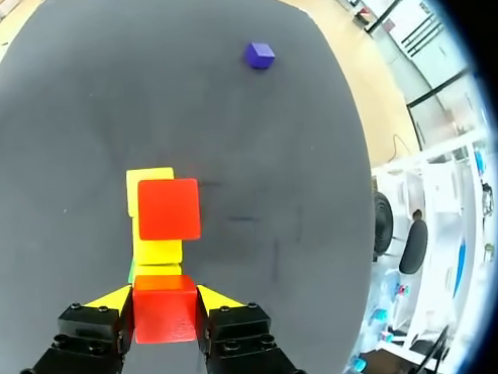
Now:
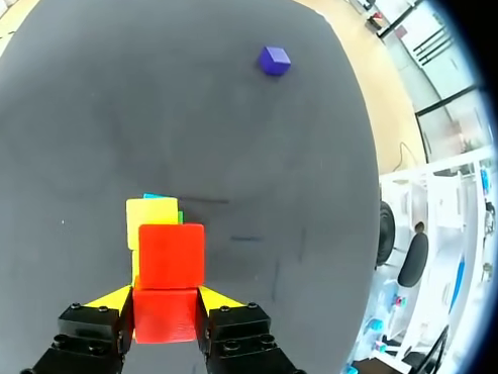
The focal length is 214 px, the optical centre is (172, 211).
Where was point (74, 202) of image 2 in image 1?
[73, 195]
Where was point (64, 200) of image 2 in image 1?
[63, 193]
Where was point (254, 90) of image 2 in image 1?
[241, 84]
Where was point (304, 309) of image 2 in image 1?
[306, 293]
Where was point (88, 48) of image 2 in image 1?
[83, 51]
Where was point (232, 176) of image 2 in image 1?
[225, 163]
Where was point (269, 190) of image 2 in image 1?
[261, 175]
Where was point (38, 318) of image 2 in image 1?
[39, 314]
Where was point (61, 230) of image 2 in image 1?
[61, 223]
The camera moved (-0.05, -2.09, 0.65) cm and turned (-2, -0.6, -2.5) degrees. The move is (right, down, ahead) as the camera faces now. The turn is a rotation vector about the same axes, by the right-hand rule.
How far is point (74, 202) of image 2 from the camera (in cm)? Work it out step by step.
Same point in image 1: (73, 195)
Lens distortion: too large to triangulate
Depth by eye: about 21.2 cm
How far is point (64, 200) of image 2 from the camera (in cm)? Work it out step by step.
Same point in image 1: (63, 193)
Lens distortion: too large to triangulate
Depth by eye: about 21.1 cm
